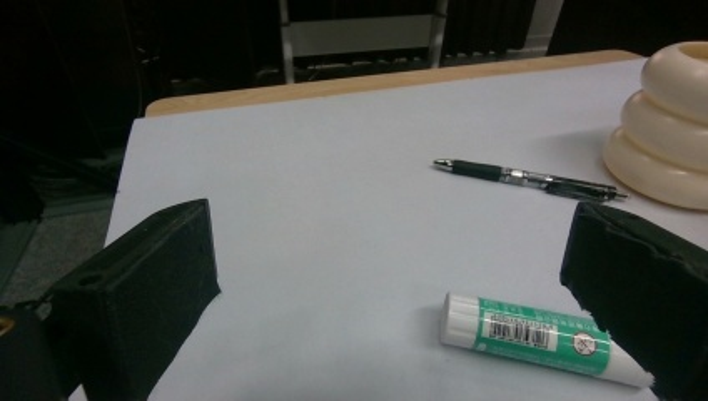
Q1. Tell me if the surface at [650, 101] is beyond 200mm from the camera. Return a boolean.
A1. True

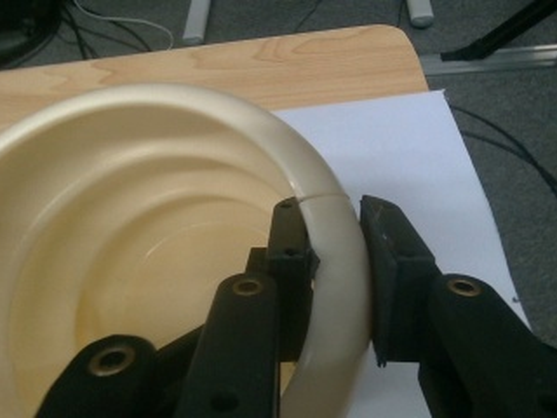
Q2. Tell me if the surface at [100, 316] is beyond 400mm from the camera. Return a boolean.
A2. False

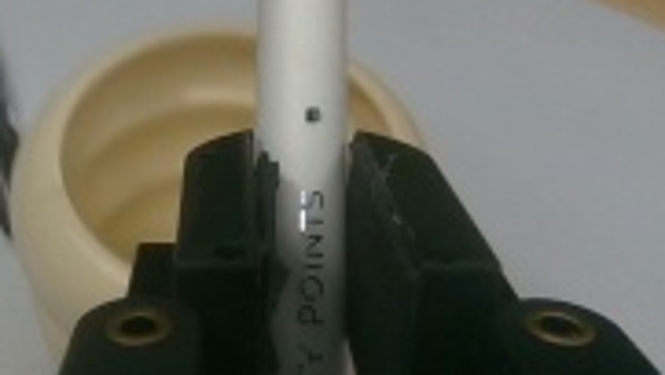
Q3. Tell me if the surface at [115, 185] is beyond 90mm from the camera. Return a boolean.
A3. True

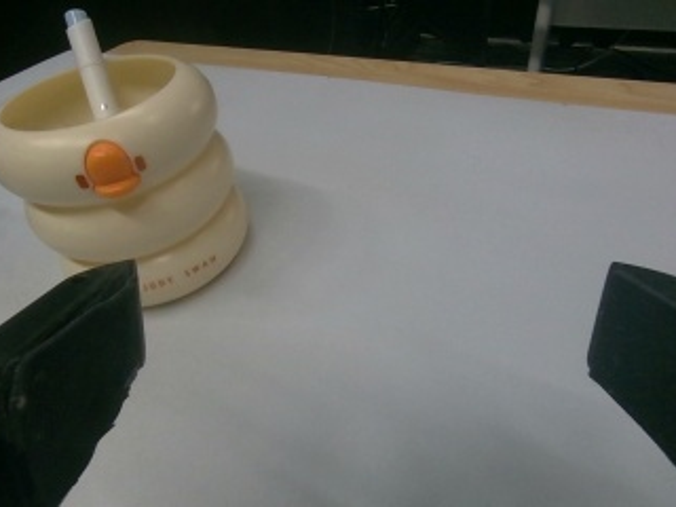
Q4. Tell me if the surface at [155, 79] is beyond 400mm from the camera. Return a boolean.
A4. False

